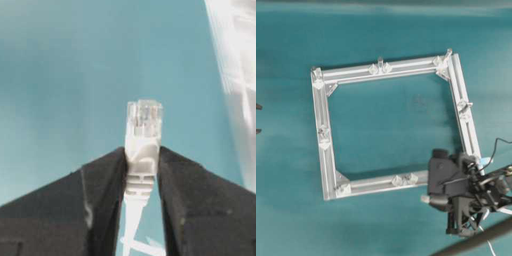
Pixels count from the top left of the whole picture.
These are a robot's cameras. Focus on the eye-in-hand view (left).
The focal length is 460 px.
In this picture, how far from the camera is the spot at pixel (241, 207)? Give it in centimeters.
8.8 centimeters
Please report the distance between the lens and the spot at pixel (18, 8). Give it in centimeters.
24.3 centimeters
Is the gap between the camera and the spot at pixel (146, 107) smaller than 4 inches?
no
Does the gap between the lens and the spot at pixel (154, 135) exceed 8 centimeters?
yes
